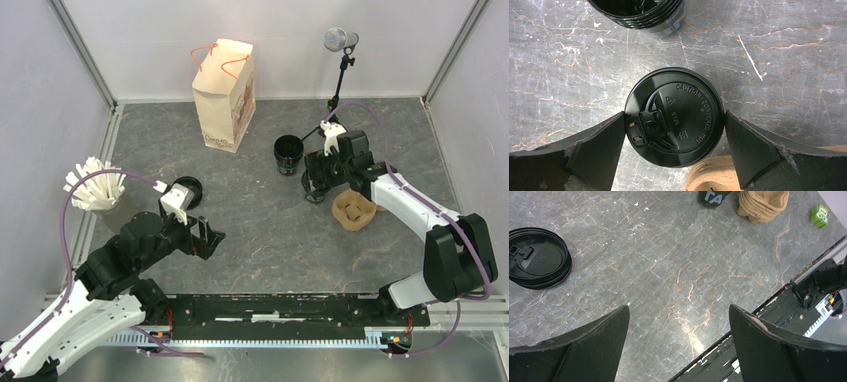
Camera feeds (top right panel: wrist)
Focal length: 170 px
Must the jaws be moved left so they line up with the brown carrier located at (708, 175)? Nope.
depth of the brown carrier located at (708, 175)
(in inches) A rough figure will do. Close to 7 in.
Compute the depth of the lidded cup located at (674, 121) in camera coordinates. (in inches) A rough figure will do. 6 in from the camera.
